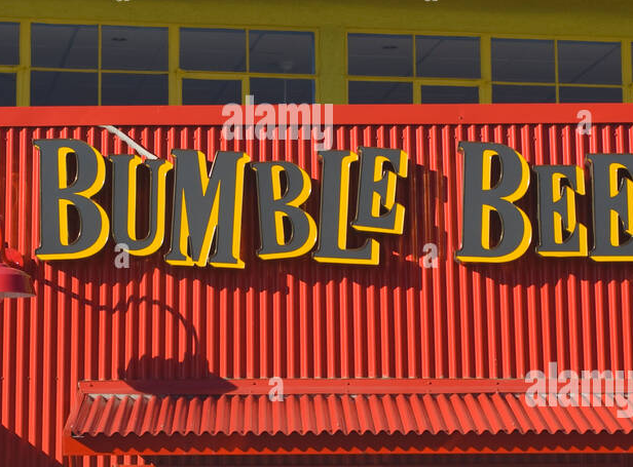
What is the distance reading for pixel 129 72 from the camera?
18.6m

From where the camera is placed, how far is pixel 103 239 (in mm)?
12982

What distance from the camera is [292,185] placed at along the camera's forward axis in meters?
13.2

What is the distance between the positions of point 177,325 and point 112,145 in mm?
1786

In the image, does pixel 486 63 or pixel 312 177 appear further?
pixel 486 63

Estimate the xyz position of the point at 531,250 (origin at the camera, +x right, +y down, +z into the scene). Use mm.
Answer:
(1979, 159, 13266)

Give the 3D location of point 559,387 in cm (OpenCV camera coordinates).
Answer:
(218, 138, 1300)

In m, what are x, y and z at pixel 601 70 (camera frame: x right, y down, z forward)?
(3.92, -2.25, 19.74)

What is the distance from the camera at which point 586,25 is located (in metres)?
19.6

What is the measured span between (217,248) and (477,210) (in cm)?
241

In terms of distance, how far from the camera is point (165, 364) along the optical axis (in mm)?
12969

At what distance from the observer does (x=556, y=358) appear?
13.1 metres

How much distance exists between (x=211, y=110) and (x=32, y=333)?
2.61 metres

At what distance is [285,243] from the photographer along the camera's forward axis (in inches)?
516

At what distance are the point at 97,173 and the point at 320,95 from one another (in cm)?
610

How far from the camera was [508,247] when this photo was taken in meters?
13.1

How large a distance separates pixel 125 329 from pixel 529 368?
12.0 ft

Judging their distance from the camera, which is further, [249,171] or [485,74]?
[485,74]

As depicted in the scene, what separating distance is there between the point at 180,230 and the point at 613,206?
3.97m

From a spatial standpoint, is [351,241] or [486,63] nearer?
[351,241]

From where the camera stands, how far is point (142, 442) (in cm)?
1175
